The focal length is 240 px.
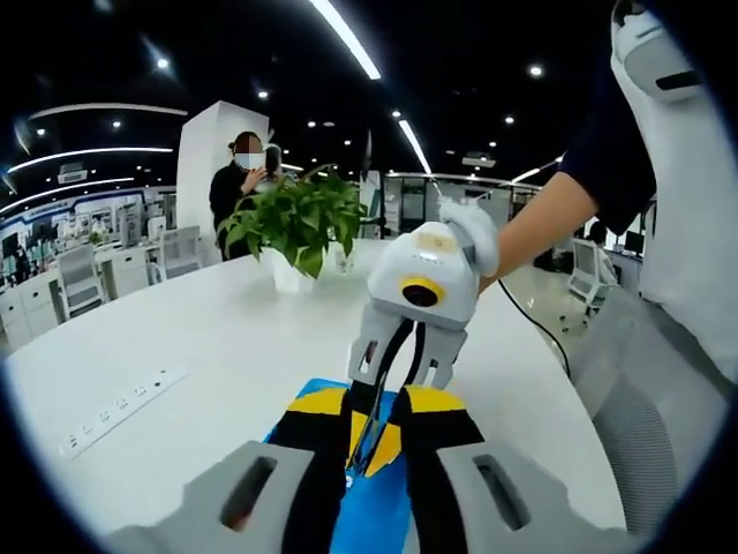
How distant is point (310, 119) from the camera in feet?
11.599

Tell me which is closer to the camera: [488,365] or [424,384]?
[424,384]

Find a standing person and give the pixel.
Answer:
(236, 184)

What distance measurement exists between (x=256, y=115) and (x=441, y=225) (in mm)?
3949

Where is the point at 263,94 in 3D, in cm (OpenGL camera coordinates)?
(-158.6, 263.7, -248.9)

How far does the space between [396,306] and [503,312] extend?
18.72 inches

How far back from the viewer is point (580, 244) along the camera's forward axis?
5.250ft

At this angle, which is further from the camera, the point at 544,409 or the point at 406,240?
the point at 544,409

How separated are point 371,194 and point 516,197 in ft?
15.538

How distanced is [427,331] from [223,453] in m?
0.239

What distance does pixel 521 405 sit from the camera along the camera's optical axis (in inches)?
9.46

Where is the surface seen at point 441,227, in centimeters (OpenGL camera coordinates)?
(4.4, 3.3, -15.4)

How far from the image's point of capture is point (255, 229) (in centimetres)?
52.9

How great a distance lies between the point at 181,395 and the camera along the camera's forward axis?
222mm

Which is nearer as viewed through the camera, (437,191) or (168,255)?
(168,255)

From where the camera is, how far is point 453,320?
162 mm

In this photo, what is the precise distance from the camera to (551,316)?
2296mm

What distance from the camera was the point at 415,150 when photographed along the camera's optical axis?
4764mm

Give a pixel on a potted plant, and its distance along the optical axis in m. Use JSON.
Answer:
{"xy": [298, 221], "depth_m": 0.528}
